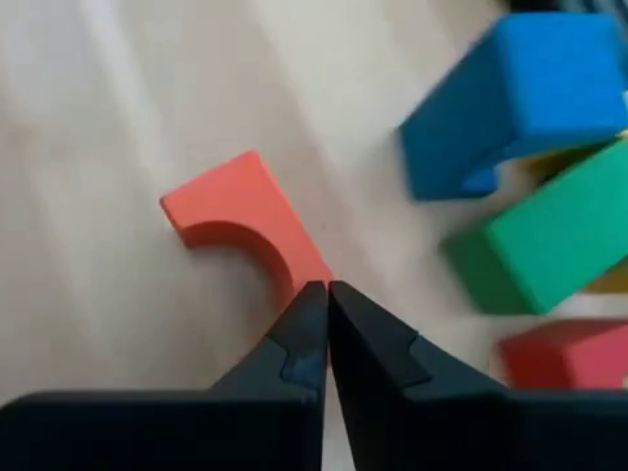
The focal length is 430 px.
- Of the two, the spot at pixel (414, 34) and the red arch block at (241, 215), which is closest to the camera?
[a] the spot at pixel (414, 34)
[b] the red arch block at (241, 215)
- [b] the red arch block at (241, 215)
